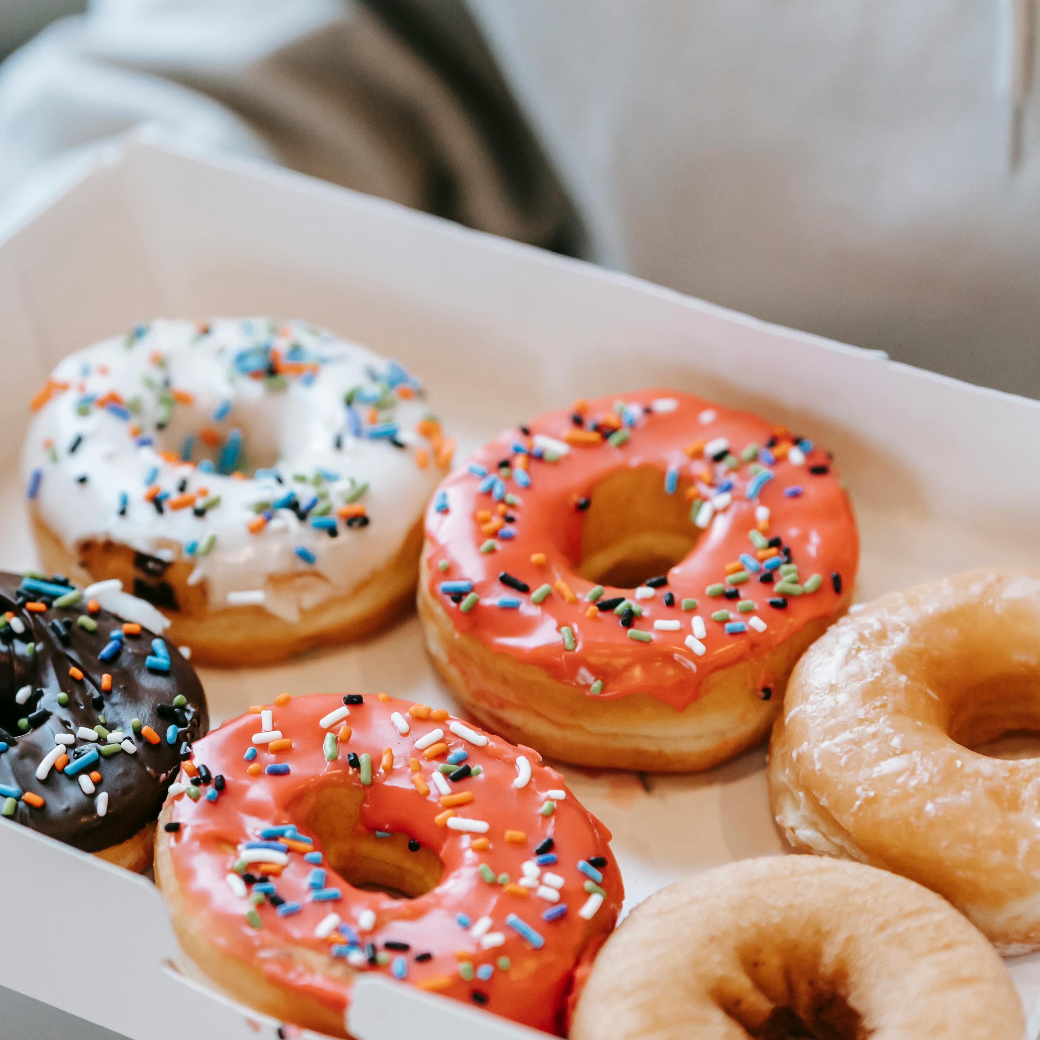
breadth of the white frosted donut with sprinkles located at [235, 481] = 3.5 inches
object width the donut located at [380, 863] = 3.4 inches
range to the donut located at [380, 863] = 21.9 inches
